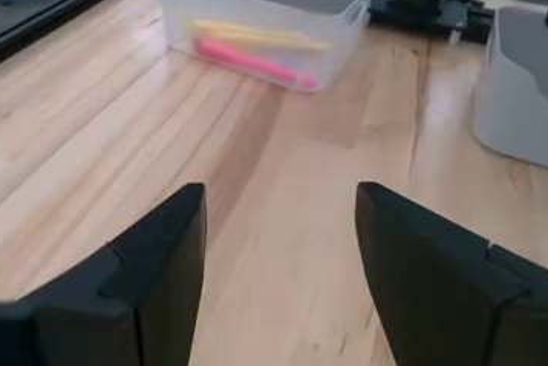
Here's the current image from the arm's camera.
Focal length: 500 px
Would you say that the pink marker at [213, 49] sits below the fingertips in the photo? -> no
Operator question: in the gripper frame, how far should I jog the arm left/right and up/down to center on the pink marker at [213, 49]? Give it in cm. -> left 3.8 cm and down 4.6 cm
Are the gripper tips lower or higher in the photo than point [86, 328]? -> higher
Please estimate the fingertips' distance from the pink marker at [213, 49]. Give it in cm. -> approx 39.8 cm
